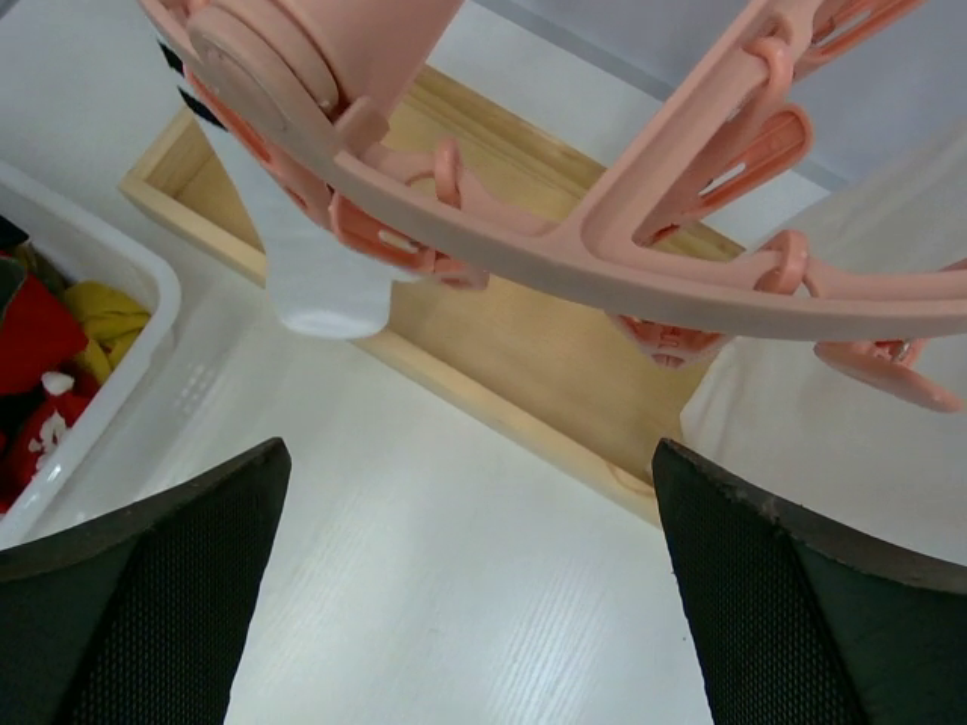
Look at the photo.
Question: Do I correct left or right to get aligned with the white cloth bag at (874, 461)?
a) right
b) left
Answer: a

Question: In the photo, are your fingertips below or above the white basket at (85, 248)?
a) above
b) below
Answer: b

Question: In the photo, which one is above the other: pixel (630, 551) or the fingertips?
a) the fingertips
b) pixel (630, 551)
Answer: a

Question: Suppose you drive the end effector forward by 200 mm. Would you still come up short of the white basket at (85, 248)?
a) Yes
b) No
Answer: a

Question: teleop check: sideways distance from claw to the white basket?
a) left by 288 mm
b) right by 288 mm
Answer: a

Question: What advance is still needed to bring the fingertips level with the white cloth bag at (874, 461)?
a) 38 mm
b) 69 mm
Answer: b

